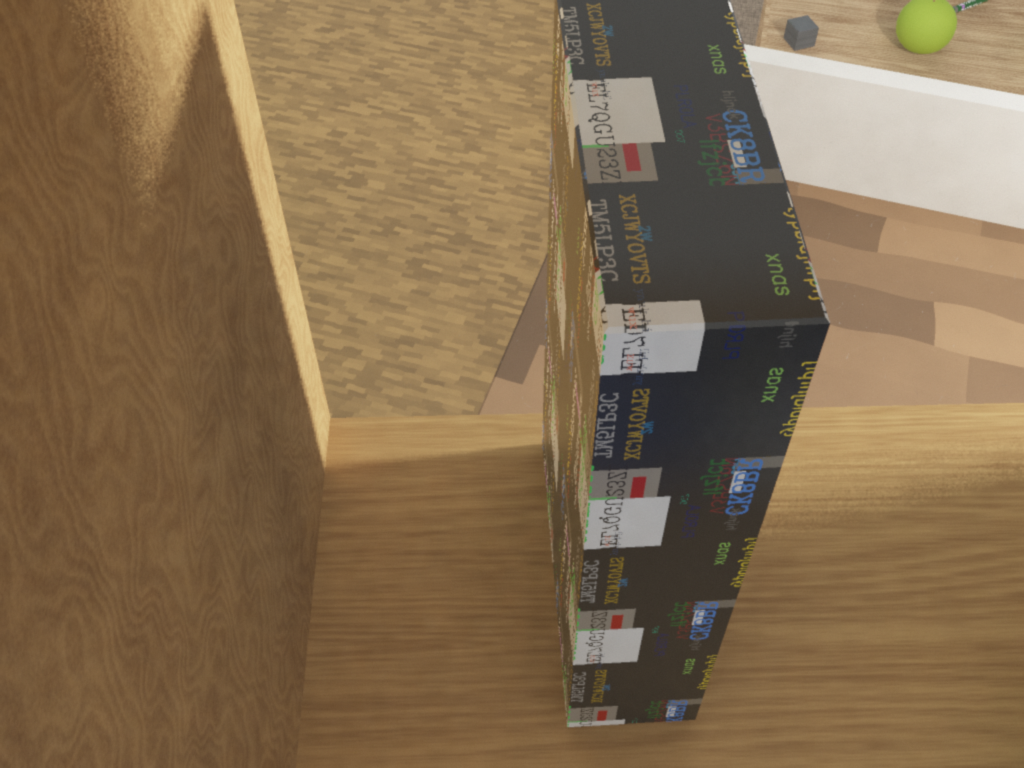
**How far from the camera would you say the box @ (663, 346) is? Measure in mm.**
Roughly 186 mm from the viewpoint.

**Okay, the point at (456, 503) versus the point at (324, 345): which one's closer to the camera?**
Pretty sure it's the point at (456, 503).

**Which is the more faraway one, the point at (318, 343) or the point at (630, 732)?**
It would be the point at (318, 343).

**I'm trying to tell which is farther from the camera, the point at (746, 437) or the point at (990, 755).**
Farther: the point at (990, 755)

